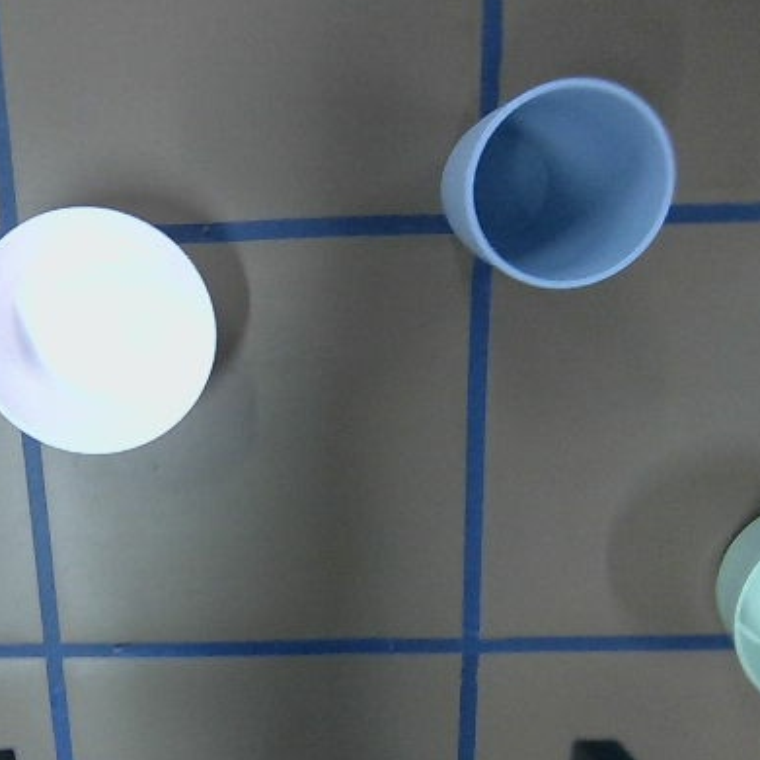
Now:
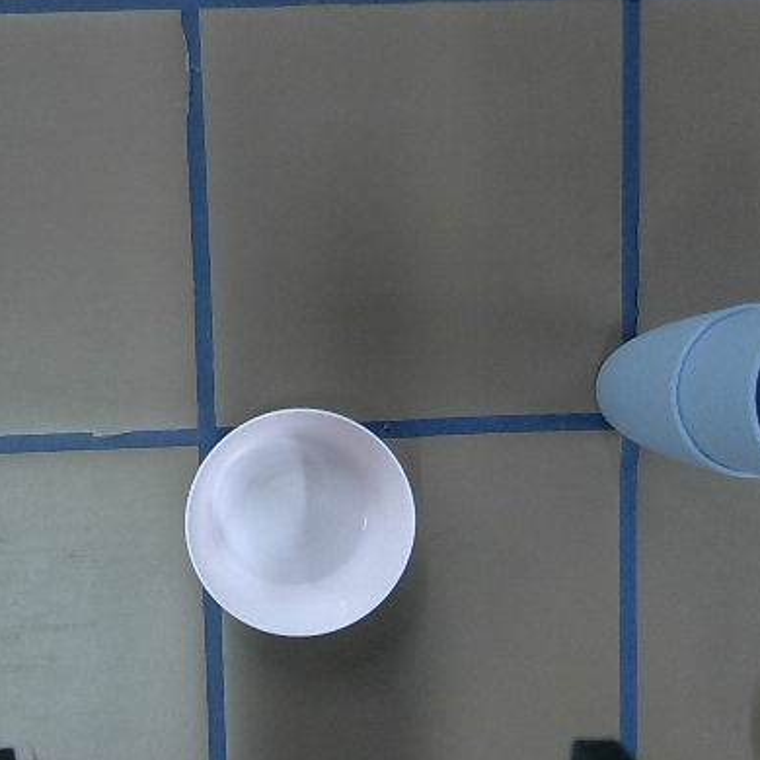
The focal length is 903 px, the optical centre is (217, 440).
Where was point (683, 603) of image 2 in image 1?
[534, 423]
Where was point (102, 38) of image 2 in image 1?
out of view
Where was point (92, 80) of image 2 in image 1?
out of view
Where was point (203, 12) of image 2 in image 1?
out of view
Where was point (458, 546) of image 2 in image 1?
[288, 359]
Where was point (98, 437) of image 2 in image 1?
out of view
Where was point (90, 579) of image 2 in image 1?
out of view
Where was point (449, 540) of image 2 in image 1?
[277, 353]
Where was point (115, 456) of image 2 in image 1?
out of view
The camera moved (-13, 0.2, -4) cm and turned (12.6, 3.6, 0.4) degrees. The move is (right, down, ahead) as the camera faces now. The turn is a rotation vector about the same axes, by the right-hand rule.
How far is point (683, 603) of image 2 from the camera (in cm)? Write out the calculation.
Same point in image 1: (534, 423)
Lens distortion: small
Corrected for the turn = (534, 423) rotated by (-12.6, -3.6, -0.4) degrees = (478, 620)
Shift in x = 478 - 683 = -205 px
Pixels from centre = 478 - 217 = 261 px
Depth = (focal length * move right - pixels from centre * move ahead) / shift = (903 * (-13) - 261 * (-4)) / (-205) = (-11739 - (-1044)) / (-205) = -10695 / (-205) = 52.2 cm
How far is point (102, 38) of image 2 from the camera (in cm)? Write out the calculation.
Same point in image 1: out of view, so can't triangulate
Depth ≈ 48.8 cm
